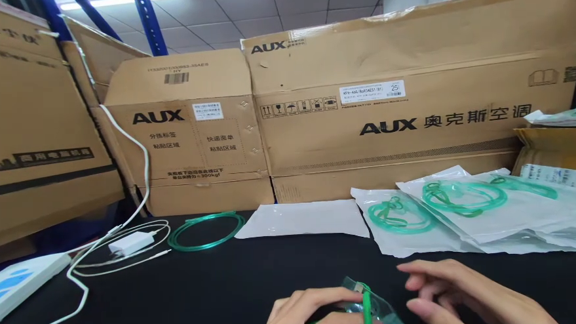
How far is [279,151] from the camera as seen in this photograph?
20.32 inches

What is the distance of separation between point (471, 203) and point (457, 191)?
4.7cm

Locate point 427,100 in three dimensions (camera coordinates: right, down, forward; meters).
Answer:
(0.312, -0.181, 0.429)

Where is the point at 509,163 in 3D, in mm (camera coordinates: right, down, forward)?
(555, 5, 460)

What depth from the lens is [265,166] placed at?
21.04 inches

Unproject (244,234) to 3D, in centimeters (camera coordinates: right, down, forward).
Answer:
(-8.2, 18.4, 41.2)

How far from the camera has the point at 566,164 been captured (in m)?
0.338

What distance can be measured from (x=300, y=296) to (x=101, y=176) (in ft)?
2.021

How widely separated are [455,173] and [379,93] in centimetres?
31.4

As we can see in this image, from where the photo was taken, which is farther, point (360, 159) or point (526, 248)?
point (360, 159)

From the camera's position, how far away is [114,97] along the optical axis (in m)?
0.542

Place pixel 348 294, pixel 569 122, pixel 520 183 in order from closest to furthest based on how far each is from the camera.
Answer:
pixel 348 294 → pixel 569 122 → pixel 520 183

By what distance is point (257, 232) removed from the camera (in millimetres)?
410

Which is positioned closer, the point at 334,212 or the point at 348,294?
the point at 348,294

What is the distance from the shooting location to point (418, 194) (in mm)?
442

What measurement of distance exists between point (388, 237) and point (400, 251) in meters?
0.041

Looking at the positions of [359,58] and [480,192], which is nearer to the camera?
[480,192]

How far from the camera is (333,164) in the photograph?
492 mm

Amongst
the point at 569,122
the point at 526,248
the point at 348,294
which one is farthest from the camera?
the point at 569,122

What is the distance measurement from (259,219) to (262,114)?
0.323 m

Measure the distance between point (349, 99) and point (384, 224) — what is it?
0.359 m

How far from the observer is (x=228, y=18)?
2.234 meters

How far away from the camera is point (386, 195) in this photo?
19.54 inches
